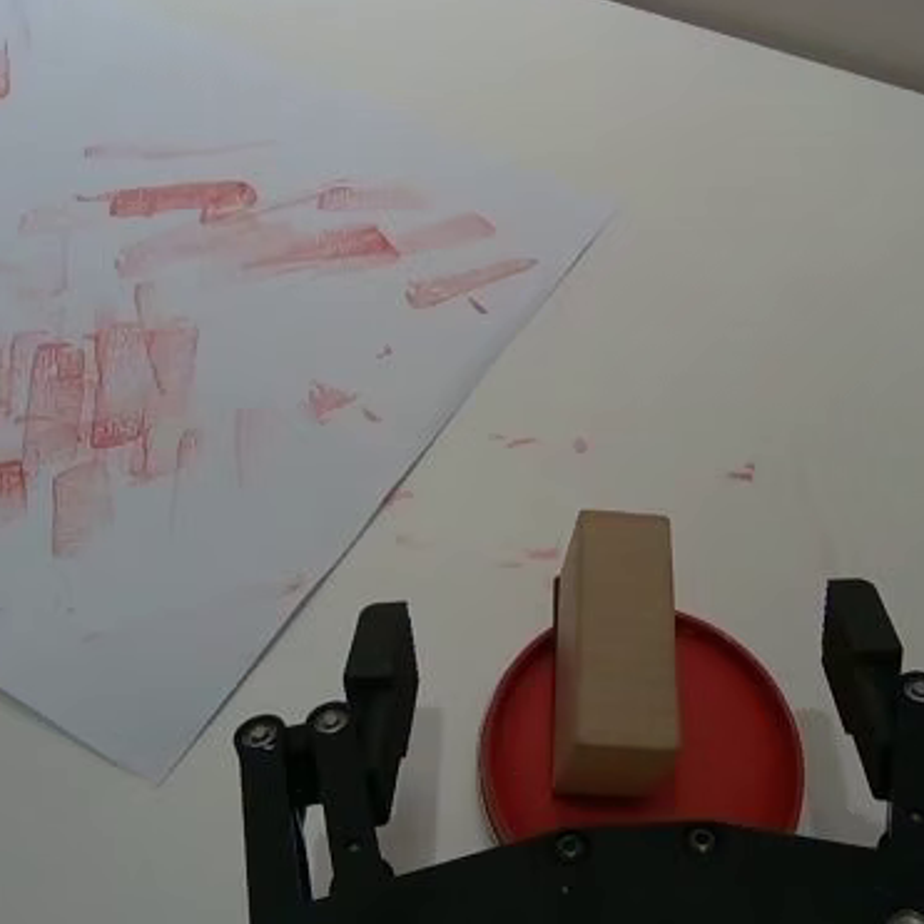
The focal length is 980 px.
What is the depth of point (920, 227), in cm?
34.5
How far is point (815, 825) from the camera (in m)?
0.199
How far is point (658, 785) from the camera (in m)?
0.177
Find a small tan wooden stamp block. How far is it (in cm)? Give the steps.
Position in the image: (616, 648)
Edges: (616, 511), (616, 798)
Apparent size = 798 - 511 = 287 px
True size ≈ 5.3 cm
Distance from the camera = focal length * true size / apparent size = 980 * 5.3 / 287 = 18.1 cm
